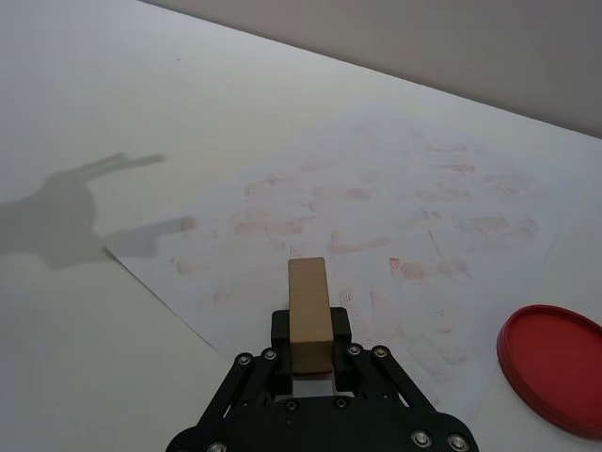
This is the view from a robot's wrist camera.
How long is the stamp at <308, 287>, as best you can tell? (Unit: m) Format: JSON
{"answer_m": 0.053}

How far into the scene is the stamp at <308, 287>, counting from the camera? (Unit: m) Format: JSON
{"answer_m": 0.172}

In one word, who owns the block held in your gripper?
Unknown

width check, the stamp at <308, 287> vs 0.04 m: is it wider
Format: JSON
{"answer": false}

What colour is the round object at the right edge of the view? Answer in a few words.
It is red.

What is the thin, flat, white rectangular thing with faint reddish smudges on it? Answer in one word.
Paper

